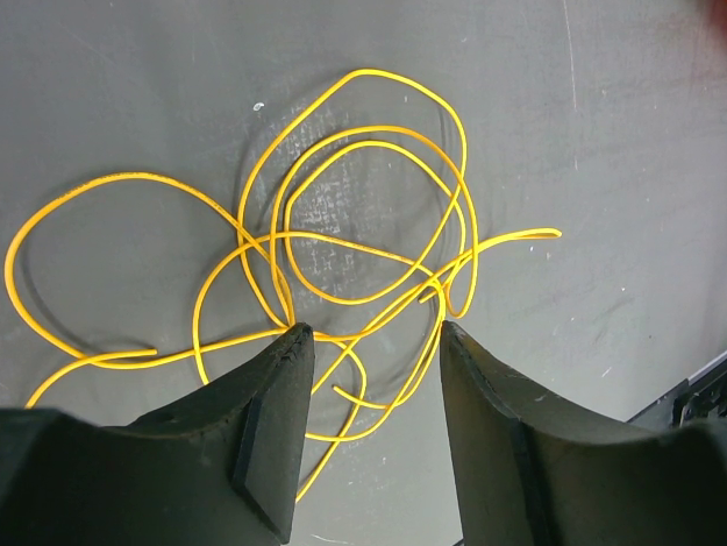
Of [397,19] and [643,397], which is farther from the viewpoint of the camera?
[643,397]

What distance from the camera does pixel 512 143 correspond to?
0.227 metres

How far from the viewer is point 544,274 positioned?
10.55 inches

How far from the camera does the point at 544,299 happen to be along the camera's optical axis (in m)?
0.275

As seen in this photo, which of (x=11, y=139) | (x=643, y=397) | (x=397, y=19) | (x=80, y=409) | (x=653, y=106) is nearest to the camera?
(x=11, y=139)

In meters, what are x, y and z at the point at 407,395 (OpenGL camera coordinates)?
(0.023, -0.062, -0.231)

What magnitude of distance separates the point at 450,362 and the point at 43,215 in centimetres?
12.6

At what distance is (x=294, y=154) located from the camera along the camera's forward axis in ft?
0.565

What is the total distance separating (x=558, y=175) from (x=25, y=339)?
253 millimetres

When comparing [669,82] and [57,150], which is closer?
[57,150]

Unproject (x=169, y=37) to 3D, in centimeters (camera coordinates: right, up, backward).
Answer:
(-6.1, 7.3, -14.2)

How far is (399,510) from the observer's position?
10.25 inches

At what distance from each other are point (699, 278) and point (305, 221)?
36.6 cm

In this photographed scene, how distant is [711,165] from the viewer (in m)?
0.335

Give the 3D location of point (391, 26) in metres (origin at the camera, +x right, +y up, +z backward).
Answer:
(0.011, 0.097, -0.178)

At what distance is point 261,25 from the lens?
15.4cm

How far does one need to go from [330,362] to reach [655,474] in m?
0.174

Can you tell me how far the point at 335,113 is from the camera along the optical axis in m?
0.176

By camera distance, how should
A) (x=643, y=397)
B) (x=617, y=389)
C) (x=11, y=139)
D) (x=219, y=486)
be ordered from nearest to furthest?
(x=219, y=486) < (x=11, y=139) < (x=617, y=389) < (x=643, y=397)

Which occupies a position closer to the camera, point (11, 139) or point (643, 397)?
point (11, 139)

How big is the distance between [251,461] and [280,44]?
0.455ft

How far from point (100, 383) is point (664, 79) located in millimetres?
342

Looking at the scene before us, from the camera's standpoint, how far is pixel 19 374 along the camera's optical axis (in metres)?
0.146
